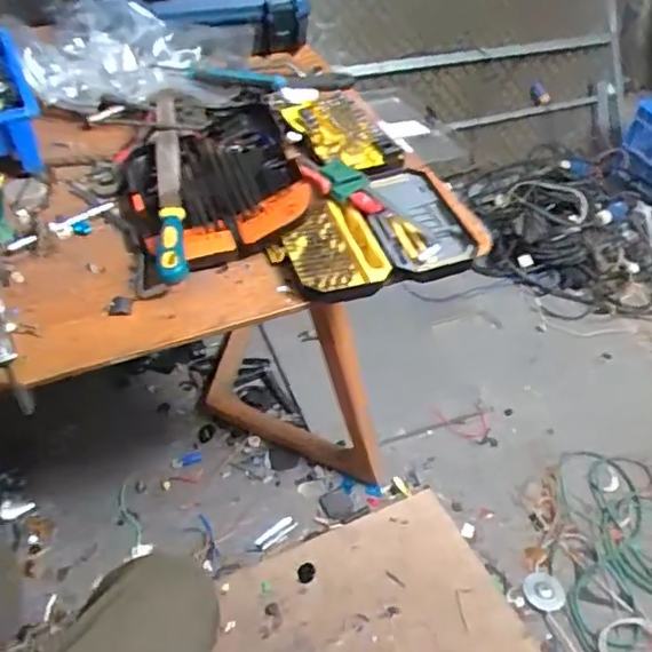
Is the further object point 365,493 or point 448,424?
point 448,424

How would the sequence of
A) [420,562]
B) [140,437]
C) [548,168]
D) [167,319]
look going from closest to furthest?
[167,319]
[420,562]
[140,437]
[548,168]

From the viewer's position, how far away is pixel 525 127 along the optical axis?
7.636 feet

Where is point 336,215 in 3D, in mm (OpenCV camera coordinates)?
(13, -135, 782)

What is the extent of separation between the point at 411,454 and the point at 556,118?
1504 mm

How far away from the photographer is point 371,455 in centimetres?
141.9

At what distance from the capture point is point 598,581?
1.264 m

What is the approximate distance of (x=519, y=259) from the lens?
1934 mm

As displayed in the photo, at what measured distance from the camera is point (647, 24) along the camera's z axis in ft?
8.035

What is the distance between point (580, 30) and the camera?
2.417 m

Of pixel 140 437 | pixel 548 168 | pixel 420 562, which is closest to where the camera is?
pixel 420 562

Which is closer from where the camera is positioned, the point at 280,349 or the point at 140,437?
the point at 140,437

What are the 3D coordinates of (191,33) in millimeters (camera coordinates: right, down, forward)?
(-205, -445, 973)

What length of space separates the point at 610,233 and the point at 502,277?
367mm

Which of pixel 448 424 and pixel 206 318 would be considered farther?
pixel 448 424

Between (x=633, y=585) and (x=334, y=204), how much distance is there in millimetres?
1042

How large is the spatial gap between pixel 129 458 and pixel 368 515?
21.05 inches

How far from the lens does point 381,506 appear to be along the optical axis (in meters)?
1.344

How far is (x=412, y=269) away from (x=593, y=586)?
0.886 m

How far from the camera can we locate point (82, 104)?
3.007ft

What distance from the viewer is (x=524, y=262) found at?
193.5 cm

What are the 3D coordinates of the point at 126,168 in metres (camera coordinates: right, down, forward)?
(-0.260, -0.205, 0.831)

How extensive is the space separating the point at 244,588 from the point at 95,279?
0.730 meters
